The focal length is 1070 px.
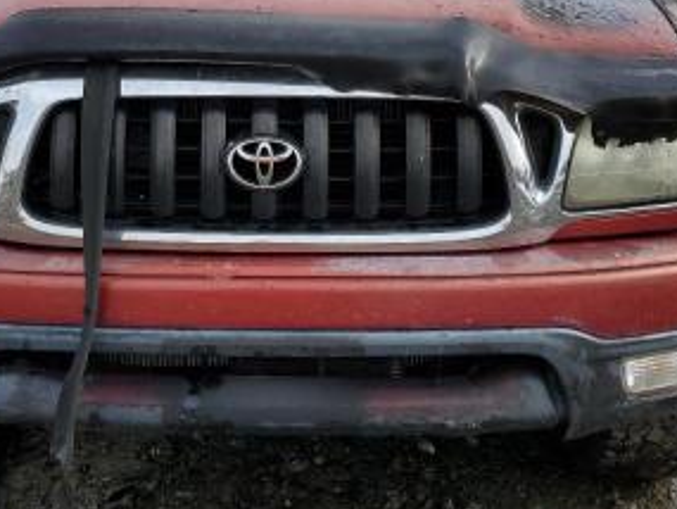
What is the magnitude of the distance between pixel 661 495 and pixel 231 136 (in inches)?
55.4

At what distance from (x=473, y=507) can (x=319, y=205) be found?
3.17 ft

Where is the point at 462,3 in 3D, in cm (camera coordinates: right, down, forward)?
(24, -48, 205)

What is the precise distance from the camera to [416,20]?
1.92m

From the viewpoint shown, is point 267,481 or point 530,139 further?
point 267,481

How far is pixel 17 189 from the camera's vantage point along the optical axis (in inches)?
72.7

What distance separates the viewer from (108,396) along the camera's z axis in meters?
1.90

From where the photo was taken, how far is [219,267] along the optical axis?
185cm

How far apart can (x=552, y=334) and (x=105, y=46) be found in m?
0.92

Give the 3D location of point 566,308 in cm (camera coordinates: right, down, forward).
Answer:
(39, 9, 190)

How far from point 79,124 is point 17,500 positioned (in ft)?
3.36

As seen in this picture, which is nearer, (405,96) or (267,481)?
(405,96)

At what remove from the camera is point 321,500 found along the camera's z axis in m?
2.50

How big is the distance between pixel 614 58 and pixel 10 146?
1.10 m

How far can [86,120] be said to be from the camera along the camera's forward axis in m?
1.79

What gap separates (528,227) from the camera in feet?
6.33

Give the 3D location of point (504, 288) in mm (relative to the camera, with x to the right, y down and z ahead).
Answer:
(284, 57, 1875)

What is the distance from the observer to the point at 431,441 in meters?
2.71

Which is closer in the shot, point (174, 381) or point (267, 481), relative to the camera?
point (174, 381)

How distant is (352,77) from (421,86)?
0.12 meters

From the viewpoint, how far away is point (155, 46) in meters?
1.79
